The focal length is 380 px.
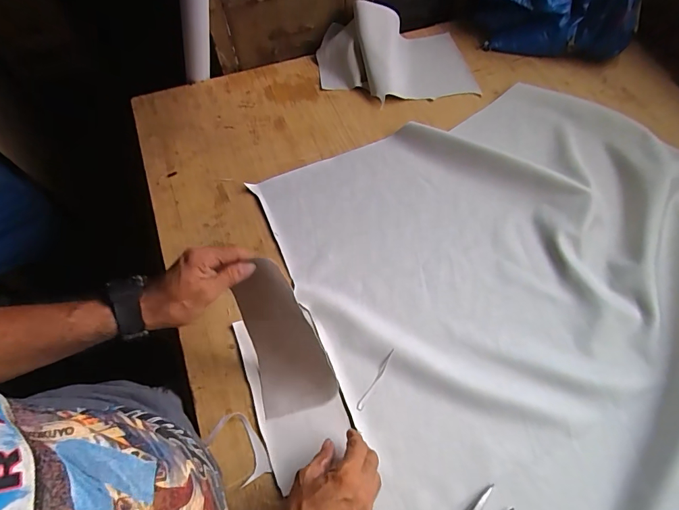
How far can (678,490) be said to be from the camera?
452mm

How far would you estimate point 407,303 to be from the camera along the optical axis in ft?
1.942

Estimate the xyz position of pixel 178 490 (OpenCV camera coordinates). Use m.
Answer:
(-0.130, 0.189, 0.317)

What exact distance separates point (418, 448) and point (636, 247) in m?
0.479

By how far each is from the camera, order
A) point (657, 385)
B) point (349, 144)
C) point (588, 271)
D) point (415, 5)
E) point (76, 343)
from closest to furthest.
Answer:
1. point (76, 343)
2. point (657, 385)
3. point (588, 271)
4. point (349, 144)
5. point (415, 5)

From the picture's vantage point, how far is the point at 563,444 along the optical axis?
50.6cm

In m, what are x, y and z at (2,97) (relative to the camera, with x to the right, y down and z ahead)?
(-1.319, -0.616, 1.505)

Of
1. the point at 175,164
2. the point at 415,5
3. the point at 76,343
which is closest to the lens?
the point at 76,343

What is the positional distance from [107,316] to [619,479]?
63.4cm

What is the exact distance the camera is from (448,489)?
19.13 inches

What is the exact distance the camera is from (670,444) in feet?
1.586

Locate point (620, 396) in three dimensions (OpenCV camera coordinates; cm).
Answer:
(38.6, 19.3, 52.8)

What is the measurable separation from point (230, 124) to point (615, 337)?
2.499 feet

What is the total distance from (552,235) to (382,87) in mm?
457

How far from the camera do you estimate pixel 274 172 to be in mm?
719

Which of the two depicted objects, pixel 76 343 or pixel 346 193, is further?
pixel 346 193

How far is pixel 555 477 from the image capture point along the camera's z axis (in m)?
0.489

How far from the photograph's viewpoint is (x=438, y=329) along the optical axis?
573mm

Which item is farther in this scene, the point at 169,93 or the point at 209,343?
the point at 169,93

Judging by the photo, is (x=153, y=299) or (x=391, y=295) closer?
(x=153, y=299)

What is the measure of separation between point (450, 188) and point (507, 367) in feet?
1.041

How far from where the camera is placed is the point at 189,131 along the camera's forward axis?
2.455ft

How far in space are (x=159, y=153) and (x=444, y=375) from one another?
0.635 meters
